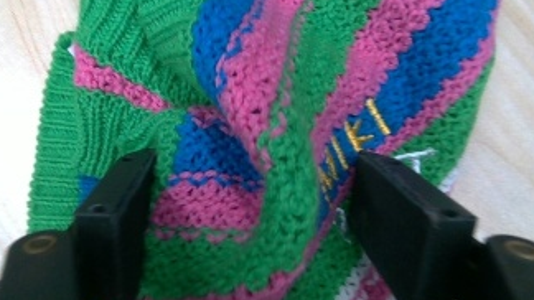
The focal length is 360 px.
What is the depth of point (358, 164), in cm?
8.8
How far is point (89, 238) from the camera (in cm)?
6.3
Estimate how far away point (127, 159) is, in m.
0.087
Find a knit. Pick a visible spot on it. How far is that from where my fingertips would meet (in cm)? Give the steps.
Where the fingertips would meet: pixel (248, 169), depth: about 11.2 cm
Knit: pixel (284, 99), depth: about 7.0 cm
Forward = object depth - fingertip depth = 7.0 - 11.2 = -4.2 cm
Right of the fingertips: about 0.4 cm
Down from the fingertips: about -1.6 cm
Total distance = sqrt(forward^2 + right^2 + down^2) = sqrt((-4.2)^2 + 0.4^2 + (-1.6)^2) = 4.5 cm
